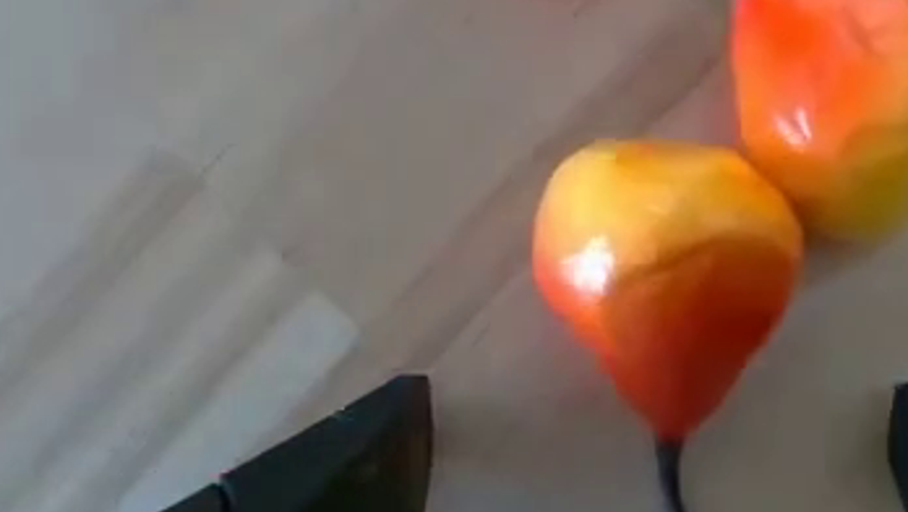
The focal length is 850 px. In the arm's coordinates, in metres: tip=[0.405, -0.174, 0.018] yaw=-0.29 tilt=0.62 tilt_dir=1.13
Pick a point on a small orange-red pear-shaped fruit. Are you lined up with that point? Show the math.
Small orange-red pear-shaped fruit: pixel (669, 236)
Spot straight below the gripper: (657, 428)
Gap right in the picture ≈ -0.004 m
Gap up in the picture ≈ 0.018 m
Picture right, in the arm's axes = (cos(yaw), sin(yaw)) = (cos(-0.29), sin(-0.29)) = (0.958, -0.286)
Picture up, in the arm's axes = (-sin(yaw), cos(yaw)) = (0.286, 0.958)
Move = gap right × picture right + gap up × picture up = -0.004 × (0.958, -0.286) + 0.018 × (0.286, 0.958) = (0.001, 0.018) m
Target = tip + move = (0.405, -0.174) + (0.001, 0.018) = (0.406, -0.156) m
Distance to move = √(0.001² + 0.018²) = 0.018 m
Lined up (within 0.02 m)? 0.018 < 0.02, so yes
